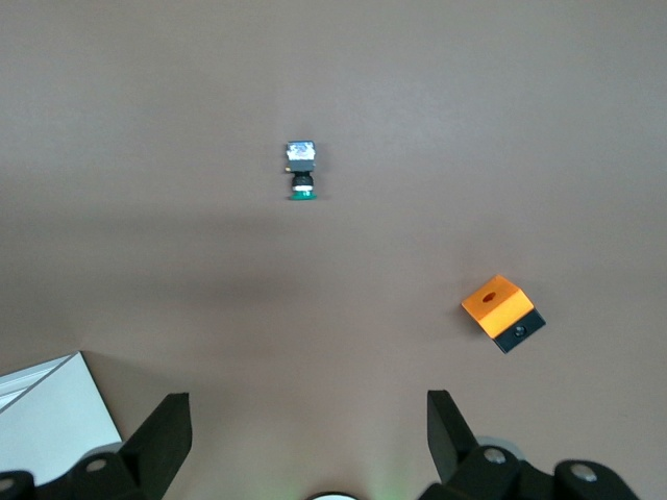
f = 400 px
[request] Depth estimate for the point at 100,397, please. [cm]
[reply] About 62.2 cm.
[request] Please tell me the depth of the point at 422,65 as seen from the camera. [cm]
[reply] About 53.3 cm.
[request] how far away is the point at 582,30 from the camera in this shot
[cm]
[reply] About 52.7 cm.
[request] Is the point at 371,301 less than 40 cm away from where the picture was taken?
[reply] No.
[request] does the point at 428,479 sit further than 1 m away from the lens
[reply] No.
